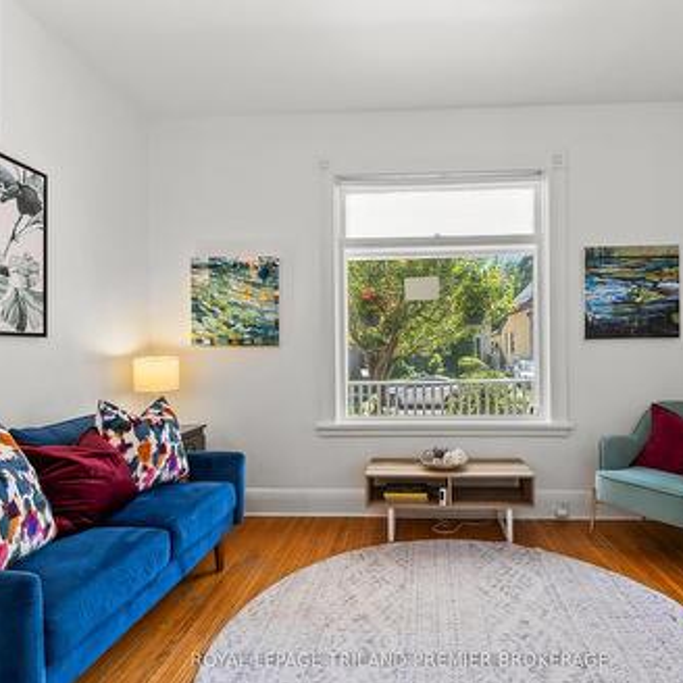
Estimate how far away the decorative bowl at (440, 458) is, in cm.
328.3
